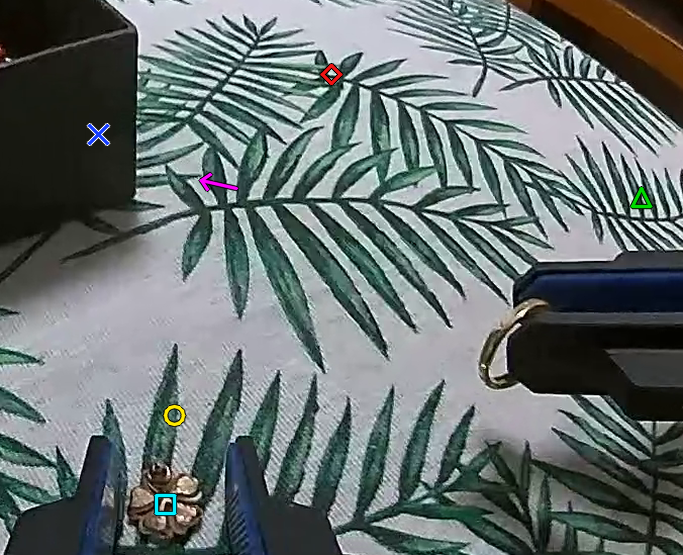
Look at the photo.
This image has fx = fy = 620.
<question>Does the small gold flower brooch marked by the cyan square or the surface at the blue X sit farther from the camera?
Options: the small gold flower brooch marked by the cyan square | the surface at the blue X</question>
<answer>the surface at the blue X</answer>
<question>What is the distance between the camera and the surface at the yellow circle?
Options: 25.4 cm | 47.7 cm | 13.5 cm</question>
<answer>13.5 cm</answer>
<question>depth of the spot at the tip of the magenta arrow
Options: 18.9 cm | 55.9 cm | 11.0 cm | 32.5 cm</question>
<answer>18.9 cm</answer>
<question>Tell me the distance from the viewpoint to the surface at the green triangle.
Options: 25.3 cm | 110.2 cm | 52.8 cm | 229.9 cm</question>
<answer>25.3 cm</answer>
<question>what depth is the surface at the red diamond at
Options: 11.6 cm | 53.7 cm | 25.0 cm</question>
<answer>25.0 cm</answer>
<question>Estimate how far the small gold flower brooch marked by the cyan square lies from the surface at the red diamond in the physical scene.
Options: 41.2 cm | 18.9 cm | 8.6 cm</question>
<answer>18.9 cm</answer>
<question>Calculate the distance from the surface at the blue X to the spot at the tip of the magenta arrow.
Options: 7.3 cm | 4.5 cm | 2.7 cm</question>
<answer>4.5 cm</answer>
